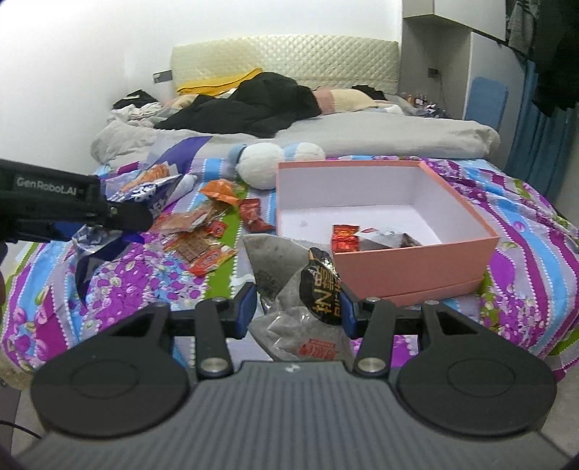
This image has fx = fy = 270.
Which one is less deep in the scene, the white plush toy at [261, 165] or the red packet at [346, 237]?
the red packet
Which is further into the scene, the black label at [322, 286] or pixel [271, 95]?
pixel [271, 95]
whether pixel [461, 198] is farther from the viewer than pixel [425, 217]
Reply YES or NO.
NO
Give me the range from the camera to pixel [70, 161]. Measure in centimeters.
116.0 centimetres
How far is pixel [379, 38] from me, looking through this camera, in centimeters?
173.9 centimetres
